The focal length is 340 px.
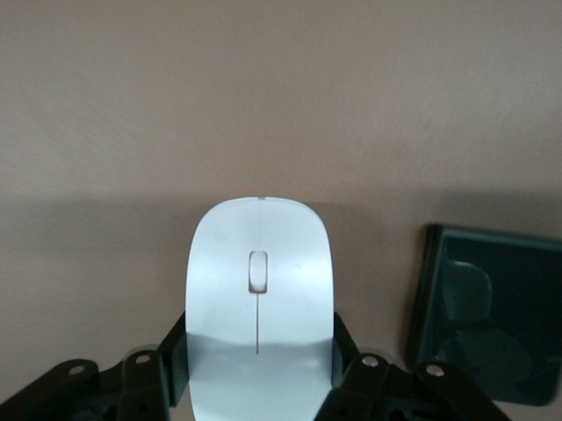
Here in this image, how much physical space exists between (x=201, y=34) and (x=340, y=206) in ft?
0.35

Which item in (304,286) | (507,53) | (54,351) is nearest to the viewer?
(304,286)

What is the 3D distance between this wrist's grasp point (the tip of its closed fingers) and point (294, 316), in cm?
3.7

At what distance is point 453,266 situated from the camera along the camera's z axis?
0.521ft

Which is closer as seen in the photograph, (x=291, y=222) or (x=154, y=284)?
(x=291, y=222)

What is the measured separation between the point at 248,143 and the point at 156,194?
0.05 metres

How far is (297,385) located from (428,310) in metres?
0.07

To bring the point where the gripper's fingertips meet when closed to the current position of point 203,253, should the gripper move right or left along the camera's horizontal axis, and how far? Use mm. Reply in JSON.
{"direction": "left", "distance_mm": 22}

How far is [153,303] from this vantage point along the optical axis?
17.6 cm

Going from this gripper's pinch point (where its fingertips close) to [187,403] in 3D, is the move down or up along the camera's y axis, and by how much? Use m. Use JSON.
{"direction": "down", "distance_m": 0.039}

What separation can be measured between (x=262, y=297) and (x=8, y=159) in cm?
14.8

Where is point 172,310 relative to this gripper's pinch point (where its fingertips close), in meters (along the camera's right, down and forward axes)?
(-0.047, -0.012, 0.012)

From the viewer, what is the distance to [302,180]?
168mm

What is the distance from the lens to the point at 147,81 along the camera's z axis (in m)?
0.16

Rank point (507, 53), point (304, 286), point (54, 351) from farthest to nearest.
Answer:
point (54, 351), point (507, 53), point (304, 286)

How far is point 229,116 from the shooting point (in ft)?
0.54

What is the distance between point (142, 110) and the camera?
16.6cm

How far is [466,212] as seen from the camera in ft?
0.55

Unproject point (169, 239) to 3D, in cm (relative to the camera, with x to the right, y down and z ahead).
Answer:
(-5.8, 1.3, 17.2)

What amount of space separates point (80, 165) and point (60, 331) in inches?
3.51

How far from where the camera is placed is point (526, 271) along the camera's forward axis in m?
0.16

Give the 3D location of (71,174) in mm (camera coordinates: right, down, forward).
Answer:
(-107, -20, 170)

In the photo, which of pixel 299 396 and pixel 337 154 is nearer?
pixel 299 396

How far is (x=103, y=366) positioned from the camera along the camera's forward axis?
0.18 m

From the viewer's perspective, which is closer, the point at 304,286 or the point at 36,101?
the point at 304,286

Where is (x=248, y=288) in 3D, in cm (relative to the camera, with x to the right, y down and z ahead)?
(-1.4, 3.0, 13.7)
